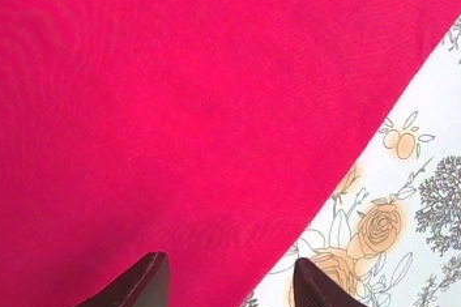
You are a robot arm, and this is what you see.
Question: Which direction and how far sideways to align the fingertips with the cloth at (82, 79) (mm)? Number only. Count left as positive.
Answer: +51

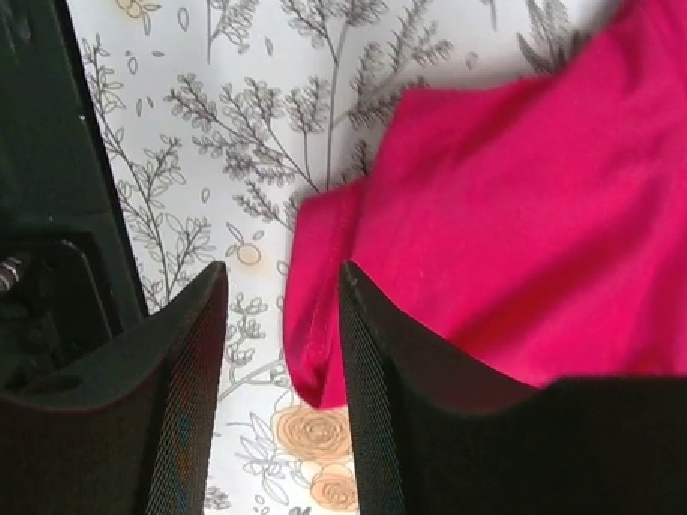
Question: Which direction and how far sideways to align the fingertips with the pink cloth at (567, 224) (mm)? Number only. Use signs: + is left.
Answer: -91

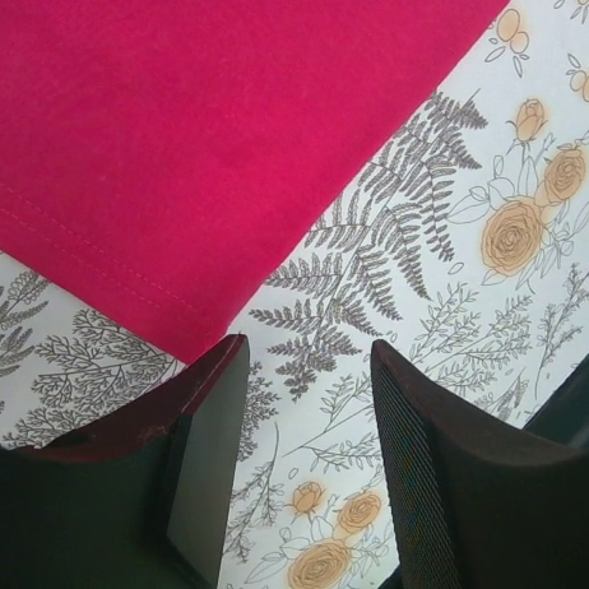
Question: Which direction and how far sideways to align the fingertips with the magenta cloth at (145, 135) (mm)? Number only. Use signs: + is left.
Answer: +56

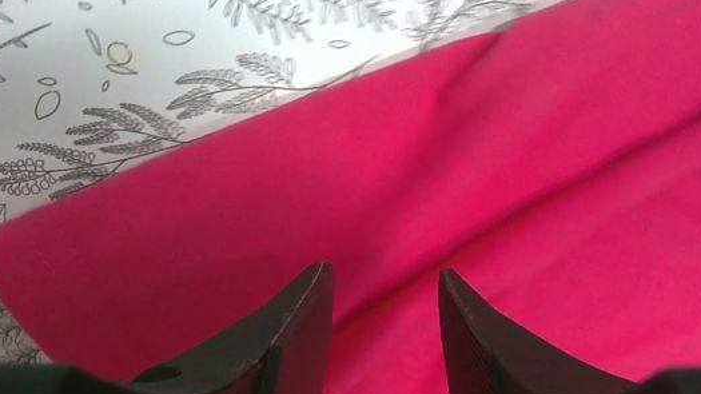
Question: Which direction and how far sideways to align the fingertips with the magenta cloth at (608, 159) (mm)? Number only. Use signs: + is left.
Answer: -91

